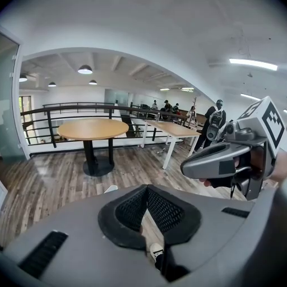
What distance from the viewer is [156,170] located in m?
1.566

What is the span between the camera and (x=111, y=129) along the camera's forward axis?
3.395 ft

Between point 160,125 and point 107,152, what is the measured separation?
1.303 m

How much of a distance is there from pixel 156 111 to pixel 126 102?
6255 millimetres

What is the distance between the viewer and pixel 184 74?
1.983m

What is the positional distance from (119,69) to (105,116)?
5.853 metres

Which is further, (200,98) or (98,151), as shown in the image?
(200,98)

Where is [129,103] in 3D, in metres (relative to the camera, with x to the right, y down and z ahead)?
(-1.250, -3.612, 7.184)

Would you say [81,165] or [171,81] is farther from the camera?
[171,81]

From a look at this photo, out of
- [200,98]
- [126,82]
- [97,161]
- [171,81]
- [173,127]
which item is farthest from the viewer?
[126,82]

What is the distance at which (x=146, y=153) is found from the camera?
208.0 cm

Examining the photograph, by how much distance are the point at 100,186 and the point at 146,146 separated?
1.554 metres

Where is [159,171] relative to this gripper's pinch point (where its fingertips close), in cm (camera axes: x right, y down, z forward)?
(29.2, 47.9, 145.1)

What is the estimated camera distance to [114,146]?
2026mm

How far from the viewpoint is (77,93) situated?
4.950 meters

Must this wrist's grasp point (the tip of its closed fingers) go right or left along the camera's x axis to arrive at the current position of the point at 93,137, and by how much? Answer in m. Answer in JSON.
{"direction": "left", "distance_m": 0.493}

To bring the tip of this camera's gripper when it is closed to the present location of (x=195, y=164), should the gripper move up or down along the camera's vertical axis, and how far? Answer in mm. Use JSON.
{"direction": "up", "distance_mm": 22}

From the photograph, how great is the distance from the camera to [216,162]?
9.1 cm

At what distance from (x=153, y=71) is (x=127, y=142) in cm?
548.5

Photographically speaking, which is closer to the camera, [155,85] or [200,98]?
[200,98]

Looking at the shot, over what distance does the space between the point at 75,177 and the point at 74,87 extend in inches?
283.14

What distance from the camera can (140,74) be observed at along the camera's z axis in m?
5.324

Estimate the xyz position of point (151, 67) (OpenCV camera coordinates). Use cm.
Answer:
(43.1, -470.2, 418.8)

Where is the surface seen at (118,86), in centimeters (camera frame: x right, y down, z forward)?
(-212.0, -471.6, 606.0)

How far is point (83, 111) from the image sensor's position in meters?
5.960

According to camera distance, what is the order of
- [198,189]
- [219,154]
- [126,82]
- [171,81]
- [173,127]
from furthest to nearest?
[126,82]
[171,81]
[173,127]
[198,189]
[219,154]

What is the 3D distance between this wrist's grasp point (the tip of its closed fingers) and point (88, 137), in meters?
0.837
